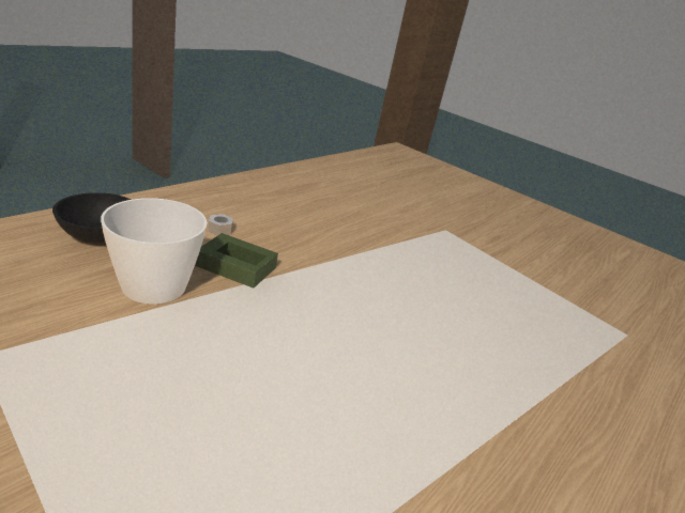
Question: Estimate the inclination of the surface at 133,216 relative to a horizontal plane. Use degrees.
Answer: 80

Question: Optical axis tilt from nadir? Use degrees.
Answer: 62

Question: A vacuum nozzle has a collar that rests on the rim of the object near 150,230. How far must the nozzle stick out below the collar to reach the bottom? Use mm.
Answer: 66

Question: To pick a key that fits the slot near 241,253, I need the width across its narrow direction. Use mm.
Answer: 24

